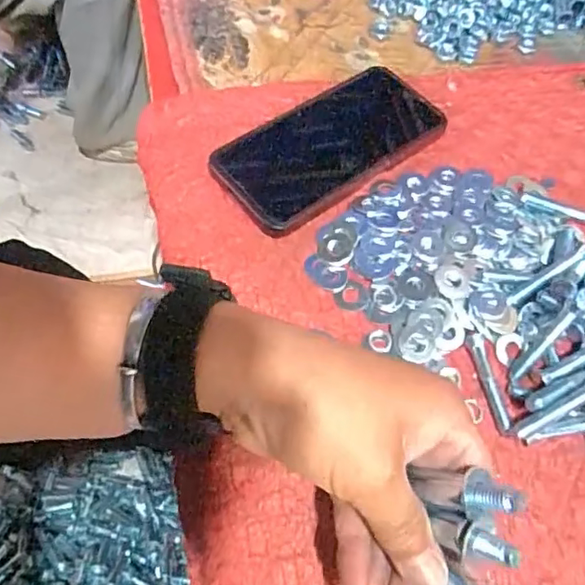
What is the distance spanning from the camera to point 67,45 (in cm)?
75.3

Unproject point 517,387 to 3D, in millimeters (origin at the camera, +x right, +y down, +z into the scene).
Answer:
(129, 52, 342)

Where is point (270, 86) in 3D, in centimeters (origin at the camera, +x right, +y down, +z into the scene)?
(-1.7, -16.0, 43.7)

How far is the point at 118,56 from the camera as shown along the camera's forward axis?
0.751 m

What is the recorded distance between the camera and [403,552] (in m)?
0.230

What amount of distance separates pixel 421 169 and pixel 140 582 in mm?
505

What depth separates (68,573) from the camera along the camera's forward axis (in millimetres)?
642

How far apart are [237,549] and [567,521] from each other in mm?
169

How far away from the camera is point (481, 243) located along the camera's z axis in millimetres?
379

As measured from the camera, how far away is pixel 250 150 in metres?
0.396

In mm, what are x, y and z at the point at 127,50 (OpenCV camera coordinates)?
(-215, -319, 737)

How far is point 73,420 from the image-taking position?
25.2 centimetres

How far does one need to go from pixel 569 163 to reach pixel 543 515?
0.832 ft

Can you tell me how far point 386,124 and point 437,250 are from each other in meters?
0.103

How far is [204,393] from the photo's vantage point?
0.761ft

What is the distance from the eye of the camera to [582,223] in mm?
395
